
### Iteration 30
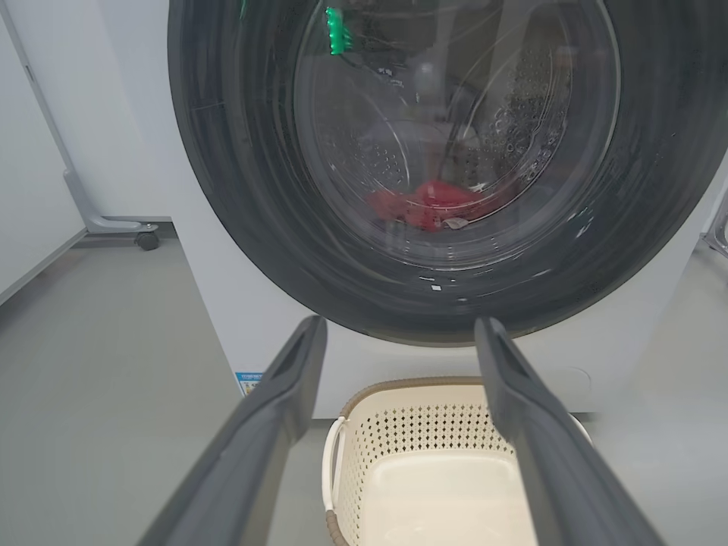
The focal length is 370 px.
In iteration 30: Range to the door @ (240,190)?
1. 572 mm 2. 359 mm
2
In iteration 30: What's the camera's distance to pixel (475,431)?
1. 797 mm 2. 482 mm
2

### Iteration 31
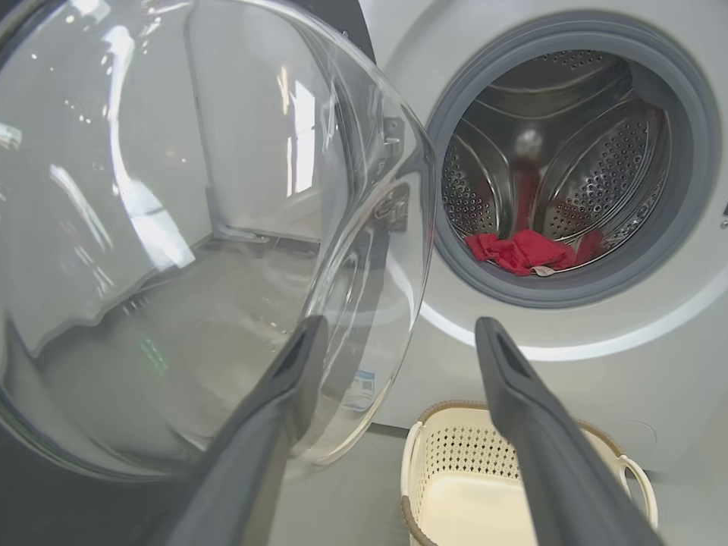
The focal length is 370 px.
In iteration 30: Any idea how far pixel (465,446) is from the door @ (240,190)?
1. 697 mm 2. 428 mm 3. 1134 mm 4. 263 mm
2
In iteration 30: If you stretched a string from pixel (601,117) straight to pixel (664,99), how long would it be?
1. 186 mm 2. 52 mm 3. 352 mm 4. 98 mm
2
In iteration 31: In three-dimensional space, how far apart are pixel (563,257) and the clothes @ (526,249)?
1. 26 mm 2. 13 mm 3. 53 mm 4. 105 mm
3
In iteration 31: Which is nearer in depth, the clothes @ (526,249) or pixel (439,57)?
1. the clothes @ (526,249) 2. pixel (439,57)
2
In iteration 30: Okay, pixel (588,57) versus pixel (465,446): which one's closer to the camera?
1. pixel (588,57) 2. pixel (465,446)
1
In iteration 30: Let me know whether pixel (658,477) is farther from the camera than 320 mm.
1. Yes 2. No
1
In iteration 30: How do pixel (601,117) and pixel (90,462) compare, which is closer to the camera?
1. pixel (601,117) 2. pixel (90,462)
1
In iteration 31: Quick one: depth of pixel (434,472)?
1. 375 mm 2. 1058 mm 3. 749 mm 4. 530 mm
4
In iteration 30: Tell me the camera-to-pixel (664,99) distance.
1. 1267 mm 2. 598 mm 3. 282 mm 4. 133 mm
3
